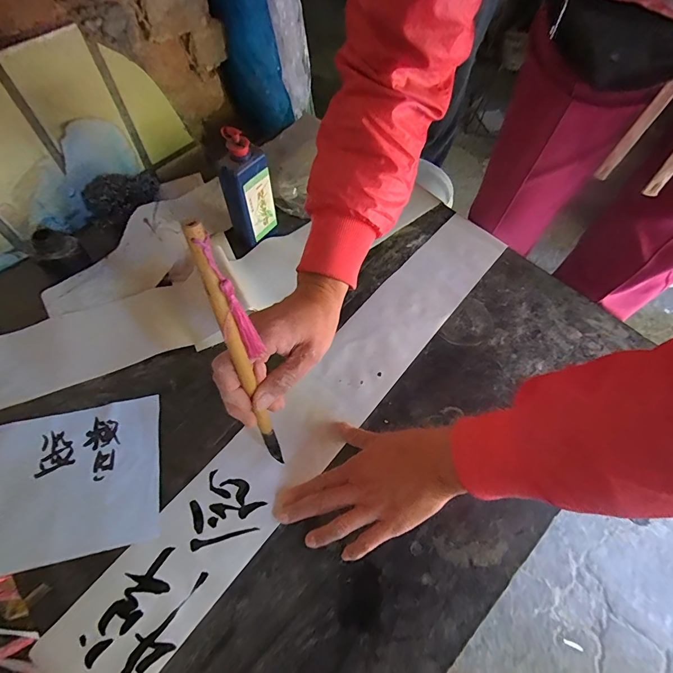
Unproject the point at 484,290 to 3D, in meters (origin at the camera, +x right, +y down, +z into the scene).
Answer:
(0.204, -0.063, 0.524)

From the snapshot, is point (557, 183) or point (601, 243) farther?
point (601, 243)

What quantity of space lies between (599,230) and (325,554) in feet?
2.07

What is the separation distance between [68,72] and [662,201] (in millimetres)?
779

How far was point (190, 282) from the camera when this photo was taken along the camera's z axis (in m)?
0.50

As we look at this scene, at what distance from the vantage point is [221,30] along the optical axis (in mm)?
625

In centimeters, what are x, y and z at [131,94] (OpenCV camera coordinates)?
(-29.7, -35.2, 55.2)

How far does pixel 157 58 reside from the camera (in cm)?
56.9

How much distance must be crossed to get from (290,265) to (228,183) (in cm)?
14.9

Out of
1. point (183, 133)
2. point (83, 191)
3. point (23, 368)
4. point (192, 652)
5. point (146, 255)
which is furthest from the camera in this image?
point (183, 133)

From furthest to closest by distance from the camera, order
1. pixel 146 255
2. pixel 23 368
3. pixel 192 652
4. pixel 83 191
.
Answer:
1. pixel 83 191
2. pixel 146 255
3. pixel 23 368
4. pixel 192 652

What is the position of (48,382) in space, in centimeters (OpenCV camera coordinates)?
(-32.6, 5.2, 43.0)

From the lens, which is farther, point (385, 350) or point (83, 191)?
point (83, 191)

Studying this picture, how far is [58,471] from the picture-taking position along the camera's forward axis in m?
0.39

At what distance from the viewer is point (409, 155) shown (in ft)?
1.15

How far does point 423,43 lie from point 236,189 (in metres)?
0.26

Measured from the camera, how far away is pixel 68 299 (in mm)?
481

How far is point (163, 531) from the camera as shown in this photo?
0.36 m

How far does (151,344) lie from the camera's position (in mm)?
460

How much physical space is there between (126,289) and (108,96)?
27.8 centimetres

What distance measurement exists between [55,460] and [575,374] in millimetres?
481

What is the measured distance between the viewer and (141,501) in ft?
1.24
